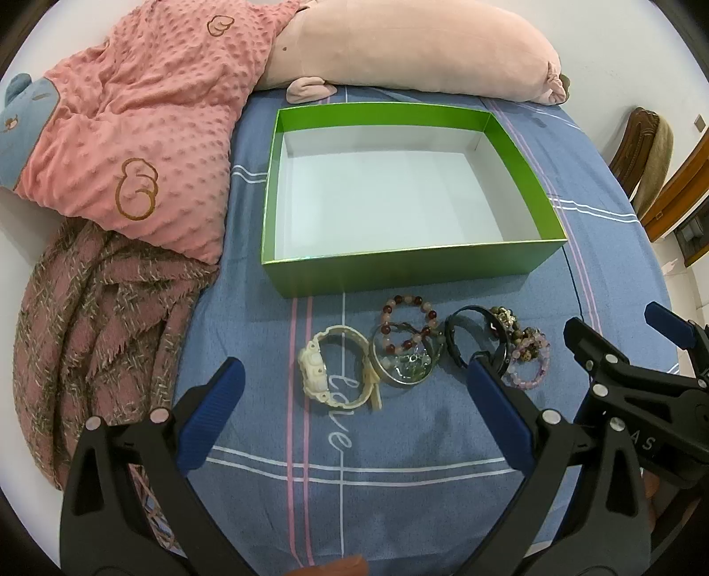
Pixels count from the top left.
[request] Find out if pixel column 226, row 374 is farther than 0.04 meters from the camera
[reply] Yes.
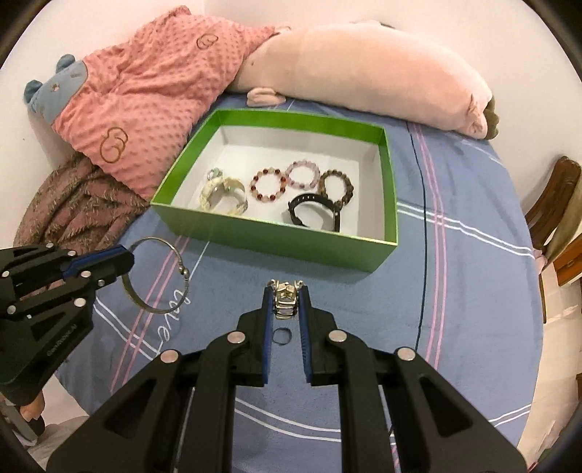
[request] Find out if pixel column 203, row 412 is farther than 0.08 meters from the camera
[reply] No.
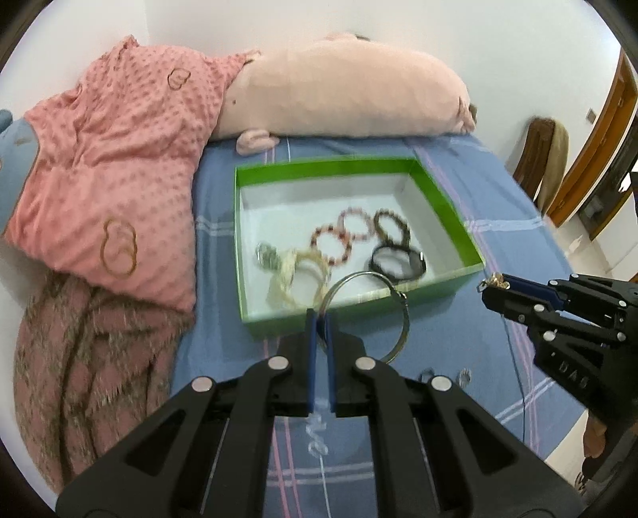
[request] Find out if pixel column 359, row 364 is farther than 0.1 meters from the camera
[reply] No.
